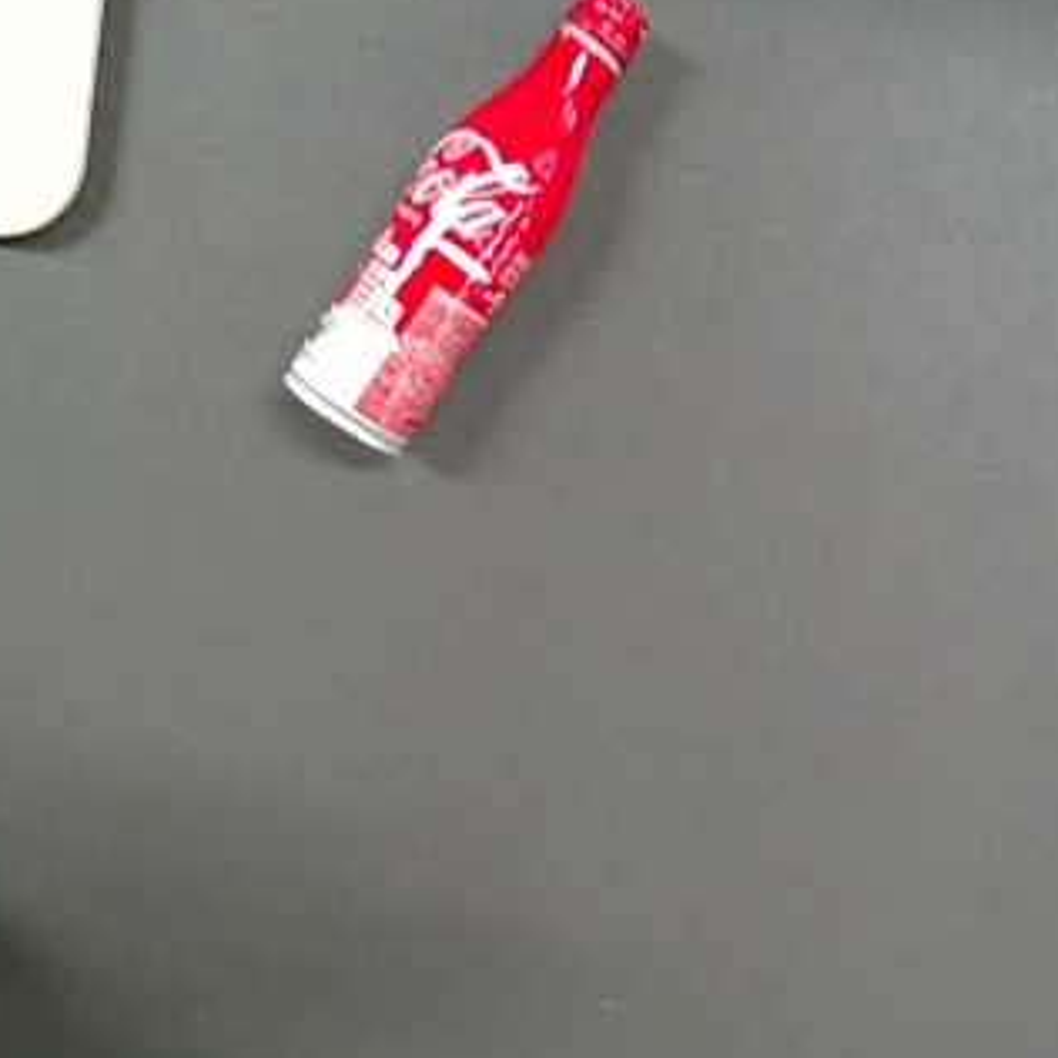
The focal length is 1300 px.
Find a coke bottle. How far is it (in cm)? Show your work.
Position in the image: (487, 202)
Edge pixels: (419, 168), (541, 250)
Size in pixels = sqrt((541 - 419)^2 + (250 - 168)^2) = 147 px
Real size: about 5.2 cm
Depth = focal length * real size / size in pixels = 1300 * 5.2 / 147 = 46.0 cm
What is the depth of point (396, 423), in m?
0.481
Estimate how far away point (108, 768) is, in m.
0.536
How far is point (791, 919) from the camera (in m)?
0.552
